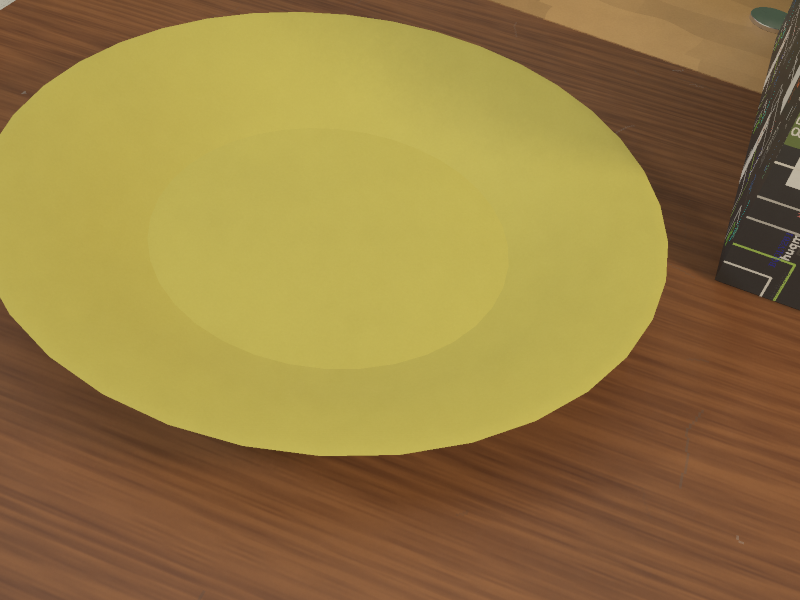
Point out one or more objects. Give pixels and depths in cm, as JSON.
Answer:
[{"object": "coin", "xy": [767, 18], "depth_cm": 37.0}]

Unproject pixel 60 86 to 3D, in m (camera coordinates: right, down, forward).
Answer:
(-0.092, -0.058, 0.244)

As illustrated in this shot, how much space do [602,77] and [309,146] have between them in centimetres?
12.1

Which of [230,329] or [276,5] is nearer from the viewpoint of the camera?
[230,329]

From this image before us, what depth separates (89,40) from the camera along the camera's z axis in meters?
0.302

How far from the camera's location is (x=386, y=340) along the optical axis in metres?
0.217

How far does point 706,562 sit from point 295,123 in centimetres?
16.9

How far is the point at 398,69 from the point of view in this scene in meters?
0.284

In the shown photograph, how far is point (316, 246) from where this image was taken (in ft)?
0.780

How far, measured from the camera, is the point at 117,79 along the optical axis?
25.5 cm

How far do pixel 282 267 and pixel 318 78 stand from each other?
79mm

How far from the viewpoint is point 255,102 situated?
273 mm

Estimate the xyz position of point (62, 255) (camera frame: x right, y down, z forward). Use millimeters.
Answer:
(-79, -10, 210)

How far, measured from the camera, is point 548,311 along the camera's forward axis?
0.221 m

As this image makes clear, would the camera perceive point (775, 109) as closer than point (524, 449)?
No

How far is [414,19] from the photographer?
13.36 inches

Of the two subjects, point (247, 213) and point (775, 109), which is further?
point (775, 109)
